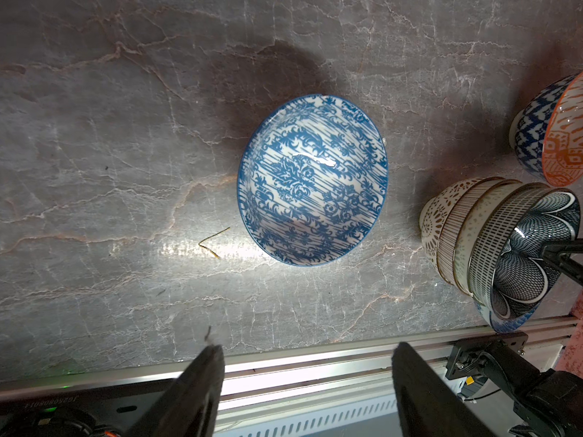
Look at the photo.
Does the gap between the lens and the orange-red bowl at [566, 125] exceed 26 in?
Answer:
No.
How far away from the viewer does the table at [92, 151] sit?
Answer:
7.1 in.
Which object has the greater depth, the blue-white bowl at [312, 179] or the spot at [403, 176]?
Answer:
The spot at [403, 176].
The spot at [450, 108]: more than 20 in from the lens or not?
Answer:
No.
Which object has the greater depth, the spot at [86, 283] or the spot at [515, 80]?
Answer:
The spot at [515, 80].
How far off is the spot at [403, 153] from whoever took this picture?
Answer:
10.1 in.
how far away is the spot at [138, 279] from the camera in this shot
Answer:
8.5 in.
